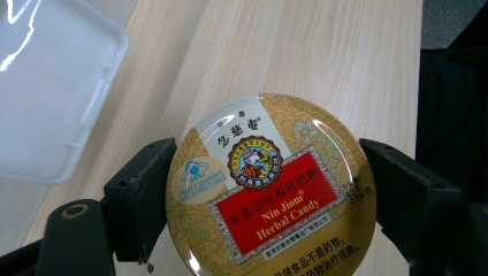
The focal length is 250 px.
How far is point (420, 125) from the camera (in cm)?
24.7
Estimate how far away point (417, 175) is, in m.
0.070
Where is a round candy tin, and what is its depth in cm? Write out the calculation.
Location: (272, 192)
Opposite edges: (167, 185), (373, 183)
Apparent size = sqrt((373 - 167)^2 + (185 - 183)^2) = 206 px
Actual size ≈ 6.6 cm
Depth = focal length * actual size / apparent size = 250 * 6.6 / 206 = 8.0 cm
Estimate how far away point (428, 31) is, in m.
1.009
